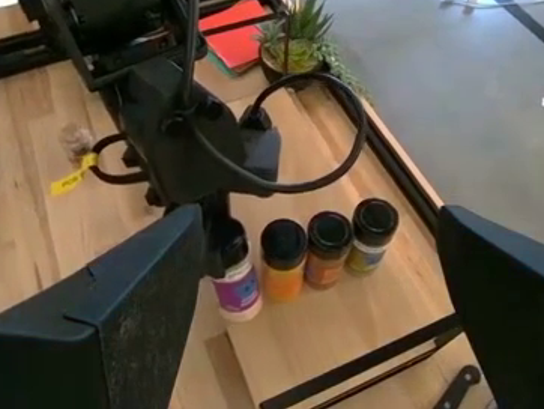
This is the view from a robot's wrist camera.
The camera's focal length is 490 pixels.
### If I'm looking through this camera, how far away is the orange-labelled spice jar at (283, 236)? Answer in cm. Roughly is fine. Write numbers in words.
forty-six centimetres

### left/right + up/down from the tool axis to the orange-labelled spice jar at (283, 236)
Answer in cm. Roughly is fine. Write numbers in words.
left one centimetre, then down nineteen centimetres

